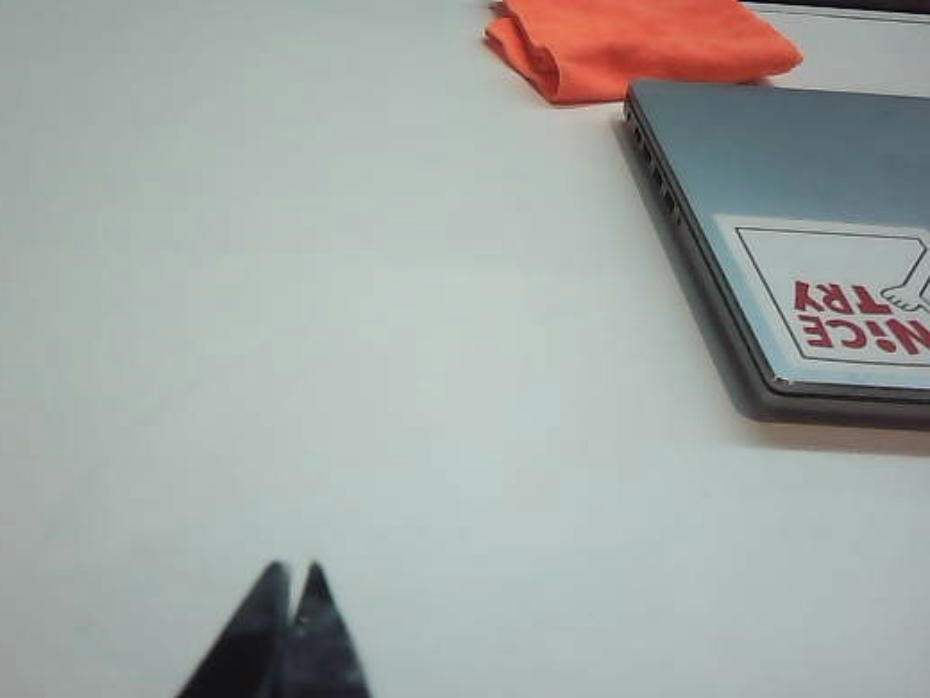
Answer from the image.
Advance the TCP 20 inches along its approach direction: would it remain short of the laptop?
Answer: No.
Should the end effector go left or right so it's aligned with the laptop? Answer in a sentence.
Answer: With the gripper as reference, the laptop sits to the right.
